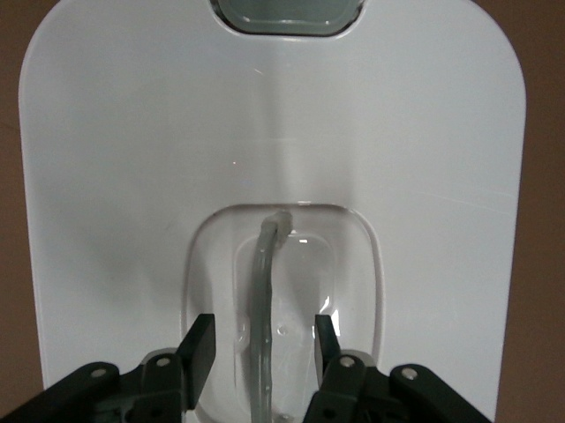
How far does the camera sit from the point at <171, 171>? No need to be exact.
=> About 6 in from the camera.
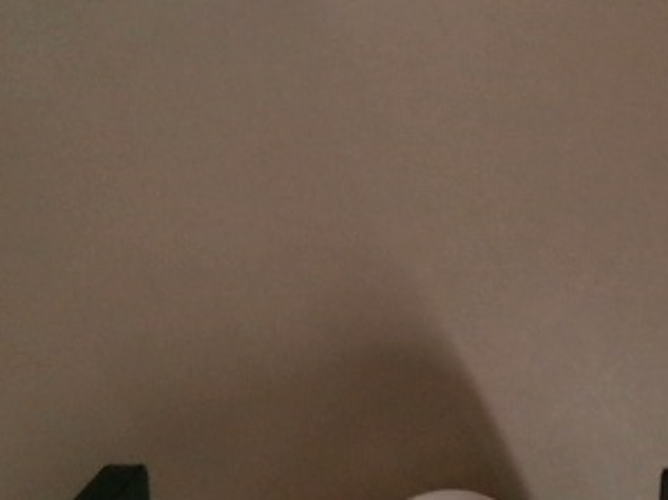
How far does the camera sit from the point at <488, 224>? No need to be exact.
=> About 17 in from the camera.
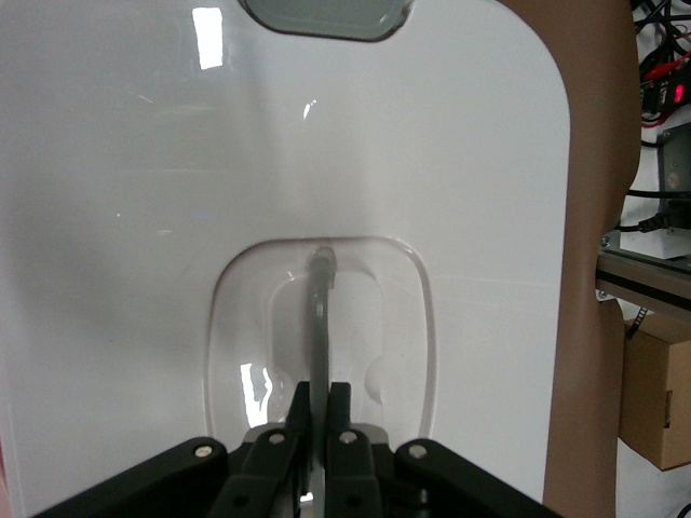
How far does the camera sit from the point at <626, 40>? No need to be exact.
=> About 16 in from the camera.
